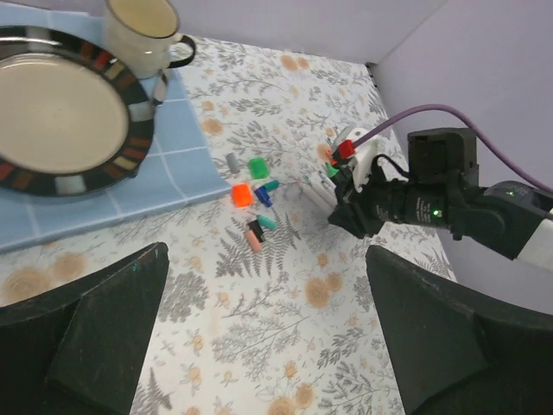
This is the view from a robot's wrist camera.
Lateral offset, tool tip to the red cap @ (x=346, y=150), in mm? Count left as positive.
-93
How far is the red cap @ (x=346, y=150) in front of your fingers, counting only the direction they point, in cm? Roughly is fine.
24
